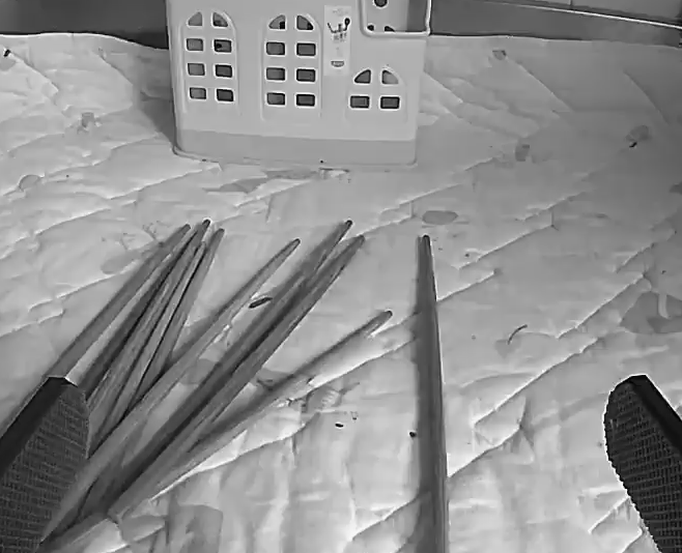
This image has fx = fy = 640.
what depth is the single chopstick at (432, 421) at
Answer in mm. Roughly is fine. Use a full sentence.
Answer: The distance from the camera to the single chopstick at (432, 421) is 278 millimetres.
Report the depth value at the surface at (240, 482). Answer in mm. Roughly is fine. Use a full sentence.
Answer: The surface at (240, 482) has a depth from the camera of 253 millimetres.
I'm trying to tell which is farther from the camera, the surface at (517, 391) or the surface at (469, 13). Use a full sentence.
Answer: In this photo, of the surface at (517, 391) and the surface at (469, 13), the more distant one is the surface at (469, 13).
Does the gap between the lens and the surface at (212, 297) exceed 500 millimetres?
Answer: nope
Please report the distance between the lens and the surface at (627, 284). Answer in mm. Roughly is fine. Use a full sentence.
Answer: The distance from the camera to the surface at (627, 284) is 362 millimetres.
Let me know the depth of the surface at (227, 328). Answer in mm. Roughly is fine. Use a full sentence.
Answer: The surface at (227, 328) appears at a camera distance of 331 millimetres.
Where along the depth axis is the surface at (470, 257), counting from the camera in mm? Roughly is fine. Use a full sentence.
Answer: As far as I can tell, the surface at (470, 257) is 387 millimetres from the camera.
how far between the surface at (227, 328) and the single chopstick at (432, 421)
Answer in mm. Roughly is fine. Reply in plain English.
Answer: Straight-line distance, the surface at (227, 328) to the single chopstick at (432, 421): 119 millimetres.
